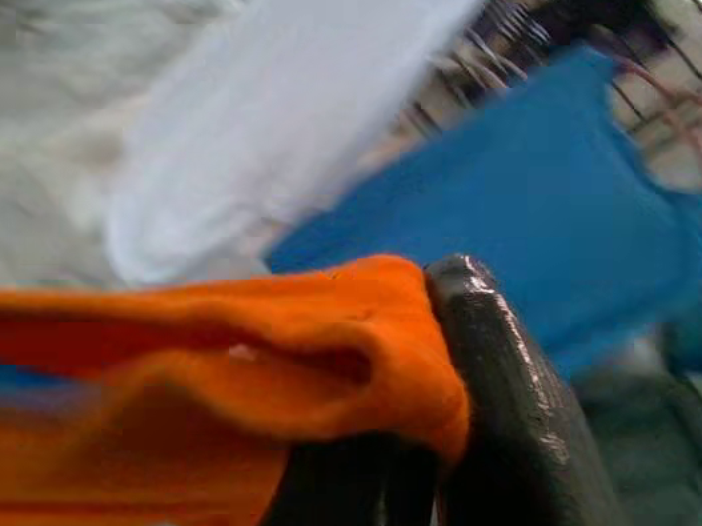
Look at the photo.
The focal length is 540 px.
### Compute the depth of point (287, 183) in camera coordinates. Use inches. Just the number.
25.2

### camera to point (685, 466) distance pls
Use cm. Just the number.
83.4

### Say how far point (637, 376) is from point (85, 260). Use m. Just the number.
0.949

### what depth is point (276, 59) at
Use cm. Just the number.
69.6

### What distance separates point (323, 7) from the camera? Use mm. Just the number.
662

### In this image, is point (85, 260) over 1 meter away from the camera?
No.

